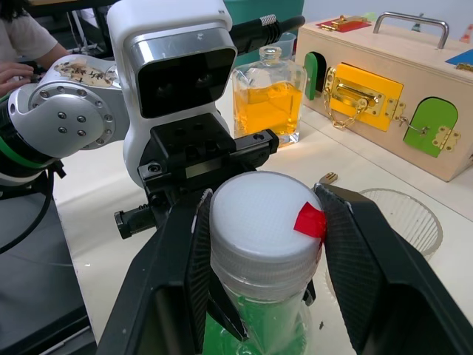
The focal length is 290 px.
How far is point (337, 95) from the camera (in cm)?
45.8
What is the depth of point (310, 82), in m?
0.480
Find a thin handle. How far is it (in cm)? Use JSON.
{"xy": [421, 20], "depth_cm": 39.5}
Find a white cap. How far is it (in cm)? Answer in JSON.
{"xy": [264, 260], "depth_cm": 7.9}
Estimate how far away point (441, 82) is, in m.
0.339
